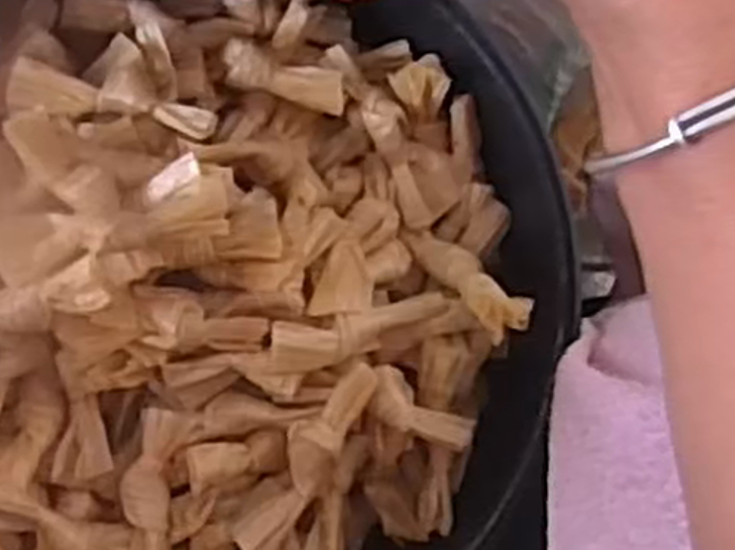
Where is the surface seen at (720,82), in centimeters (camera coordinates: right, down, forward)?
(7.9, -4.3, 26.0)

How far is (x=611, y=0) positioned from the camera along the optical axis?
0.261 meters

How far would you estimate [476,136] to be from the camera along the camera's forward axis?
0.465 metres

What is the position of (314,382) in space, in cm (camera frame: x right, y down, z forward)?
(-2.2, 4.3, 44.3)

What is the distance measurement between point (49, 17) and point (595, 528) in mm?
279

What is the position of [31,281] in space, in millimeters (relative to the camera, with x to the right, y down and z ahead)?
(-118, 3, 384)

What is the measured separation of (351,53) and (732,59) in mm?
230

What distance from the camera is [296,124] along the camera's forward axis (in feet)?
1.518

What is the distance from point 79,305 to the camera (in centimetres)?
37.7

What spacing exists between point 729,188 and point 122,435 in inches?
10.81

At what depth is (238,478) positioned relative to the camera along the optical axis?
0.448 metres

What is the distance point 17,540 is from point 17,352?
0.252ft

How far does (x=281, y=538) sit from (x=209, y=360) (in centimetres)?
8.0

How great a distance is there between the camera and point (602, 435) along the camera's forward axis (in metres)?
0.374

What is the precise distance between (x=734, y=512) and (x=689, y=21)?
0.409 ft

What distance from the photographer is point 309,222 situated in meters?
0.442

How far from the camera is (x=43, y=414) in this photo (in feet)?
1.411

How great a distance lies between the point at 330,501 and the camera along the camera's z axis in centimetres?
44.4
